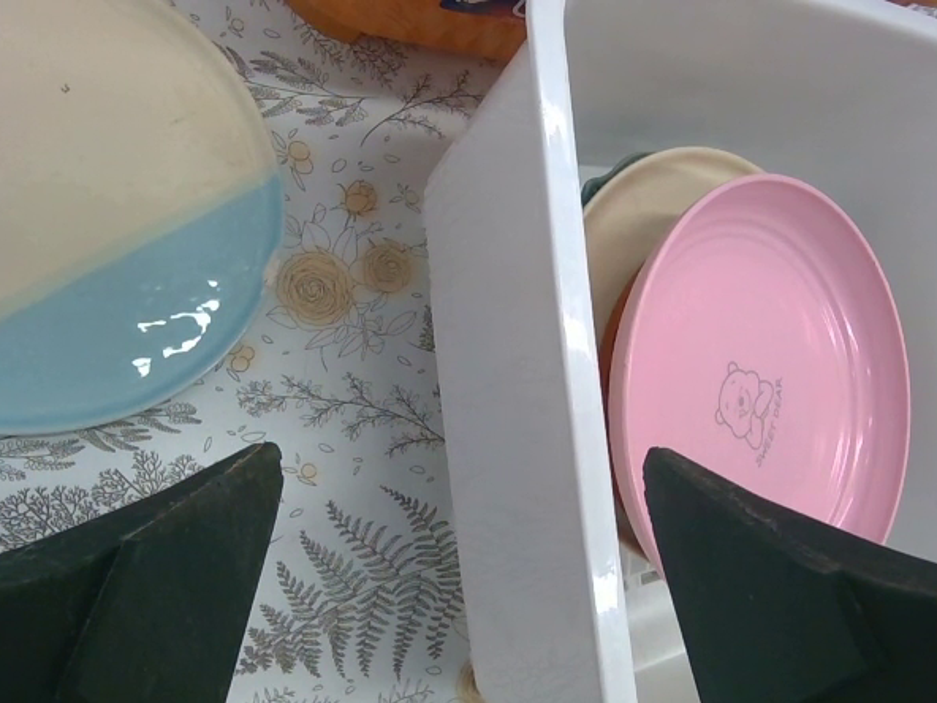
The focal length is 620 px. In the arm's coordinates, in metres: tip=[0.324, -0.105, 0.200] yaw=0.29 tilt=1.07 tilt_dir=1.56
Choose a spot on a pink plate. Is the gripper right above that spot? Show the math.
Pink plate: pixel (758, 355)
Spot straight below the gripper: (294, 458)
Error right in the picture ≈ 0.185 m
Error up in the picture ≈ 0.048 m
Picture right, in the arm's axes = (cos(yaw), sin(yaw)) = (cos(0.29), sin(0.29)) = (0.958, 0.286)
Picture up, in the arm's axes = (-sin(yaw), cos(yaw)) = (-0.286, 0.958)
Move = error right × picture right + error up × picture up = 0.185 × (0.958, 0.286) + 0.048 × (-0.286, 0.958) = (0.164, 0.099) m
Target = tip + move = (0.324, -0.105) + (0.164, 0.099) = (0.488, -0.006) m
Distance to move = √(0.164² + 0.099²) = 0.192 m
Lined up (within 0.02 m)? 0.192 ≥ 0.02, so no
